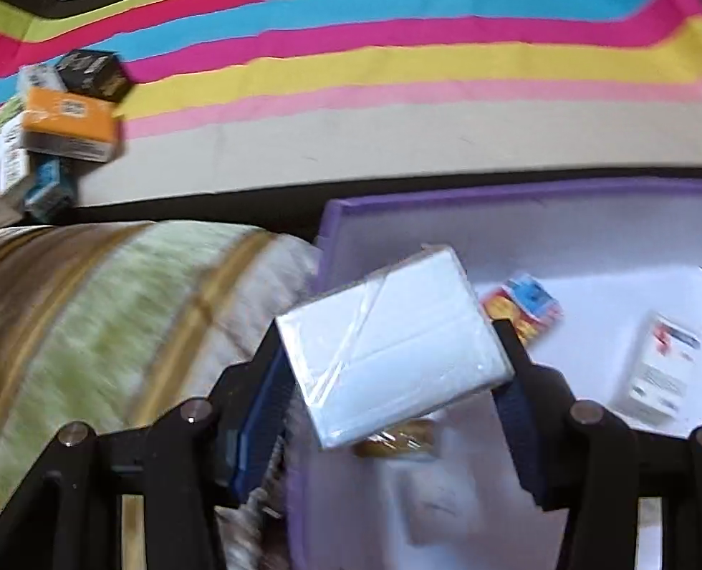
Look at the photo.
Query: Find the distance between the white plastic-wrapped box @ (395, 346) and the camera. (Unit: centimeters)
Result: ~9.4 cm
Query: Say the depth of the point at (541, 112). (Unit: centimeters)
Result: ~24.4 cm
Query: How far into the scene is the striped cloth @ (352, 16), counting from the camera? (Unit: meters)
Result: ~0.316 m
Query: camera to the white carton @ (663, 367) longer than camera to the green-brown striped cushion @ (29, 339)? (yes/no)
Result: yes
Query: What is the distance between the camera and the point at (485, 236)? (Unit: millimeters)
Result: ~251 mm
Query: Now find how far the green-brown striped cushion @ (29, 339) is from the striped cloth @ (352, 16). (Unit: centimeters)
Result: ~32.6 cm
